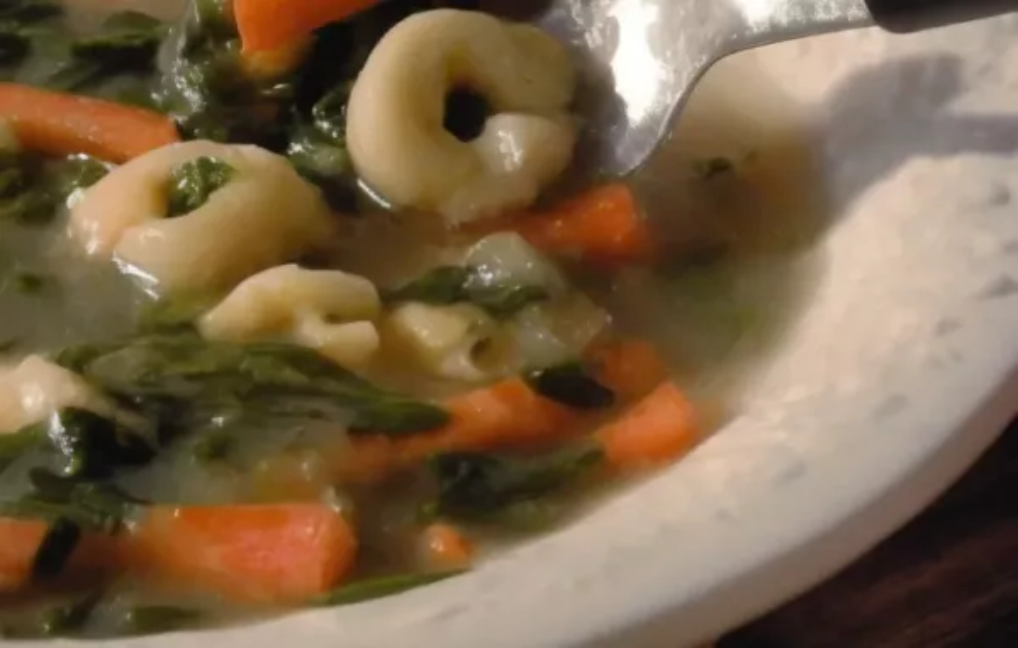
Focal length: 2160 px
<question>Estimate the actual length of the tortellini at pixel <209, 229>.
1) 0.03 metres
2) 0.05 metres</question>
<answer>1) 0.03 metres</answer>
<question>What's the physical length of the sliced carrot at pixel <504, 414>?
1) 0.14 metres
2) 0.03 metres
3) 0.07 metres</question>
<answer>2) 0.03 metres</answer>
<question>What's the distance to the green leafy greens at pixel <243, 382> from the camera position?
1) 0.21 metres
2) 0.32 metres</question>
<answer>1) 0.21 metres</answer>
<question>I'd like to know the distance between the tortellini at pixel <209, 229> and the green leafy greens at pixel <243, 382>.
1) 0.04 metres
2) 0.02 metres</question>
<answer>2) 0.02 metres</answer>
